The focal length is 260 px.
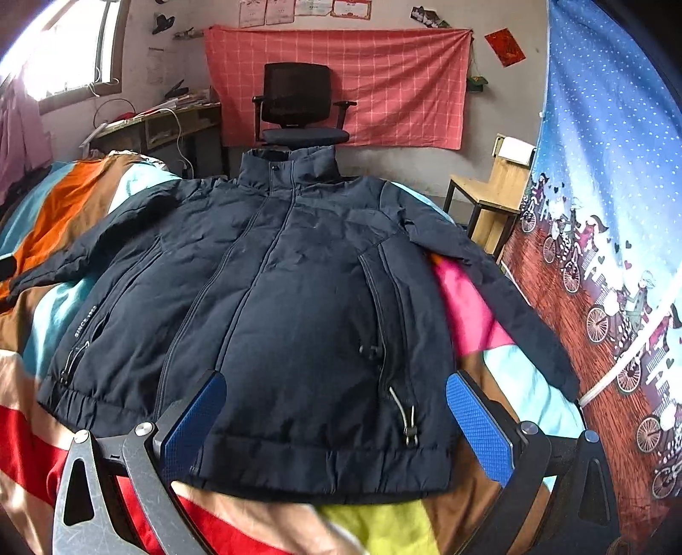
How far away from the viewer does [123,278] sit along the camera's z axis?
252 millimetres

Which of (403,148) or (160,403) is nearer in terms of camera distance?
(160,403)

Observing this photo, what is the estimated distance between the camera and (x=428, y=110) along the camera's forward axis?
1.526 metres

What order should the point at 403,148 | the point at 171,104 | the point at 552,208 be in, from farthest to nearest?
the point at 403,148 > the point at 171,104 > the point at 552,208

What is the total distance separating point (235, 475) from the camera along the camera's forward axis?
5.67 inches

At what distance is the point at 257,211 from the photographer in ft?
1.382

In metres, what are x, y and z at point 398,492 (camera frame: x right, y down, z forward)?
(0.047, 0.152, 0.161)

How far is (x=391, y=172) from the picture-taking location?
1.896m

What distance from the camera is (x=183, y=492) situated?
0.142 m

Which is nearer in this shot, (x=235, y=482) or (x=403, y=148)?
(x=235, y=482)

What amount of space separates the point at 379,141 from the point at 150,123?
155.9 centimetres

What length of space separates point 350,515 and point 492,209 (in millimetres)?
1110

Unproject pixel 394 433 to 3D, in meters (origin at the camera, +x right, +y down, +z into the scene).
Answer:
(0.046, 0.108, 0.189)

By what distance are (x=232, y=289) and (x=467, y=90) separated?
7.401 ft

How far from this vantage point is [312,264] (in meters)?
0.292

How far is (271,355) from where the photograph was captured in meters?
0.197

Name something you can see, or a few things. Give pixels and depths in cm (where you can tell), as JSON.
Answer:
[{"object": "black office chair", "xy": [298, 106], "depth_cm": 135.3}, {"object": "pocket drawcord", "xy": [405, 414], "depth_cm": 19.8}, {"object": "wooden stool", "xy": [490, 200], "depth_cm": 90.3}, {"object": "blue patterned curtain", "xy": [597, 213]}]

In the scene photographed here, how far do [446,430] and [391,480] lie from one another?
6.7 cm
